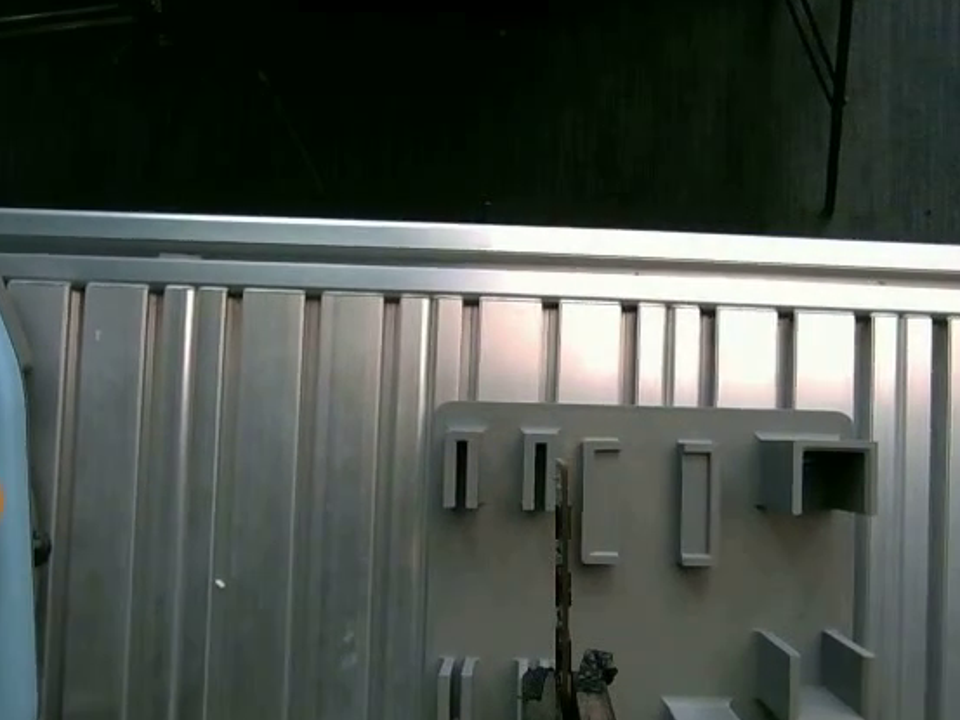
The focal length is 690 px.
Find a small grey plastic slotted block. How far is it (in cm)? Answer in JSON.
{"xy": [823, 469], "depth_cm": 33.7}
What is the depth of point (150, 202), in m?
1.176
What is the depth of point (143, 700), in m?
0.337
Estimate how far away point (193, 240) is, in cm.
34.3
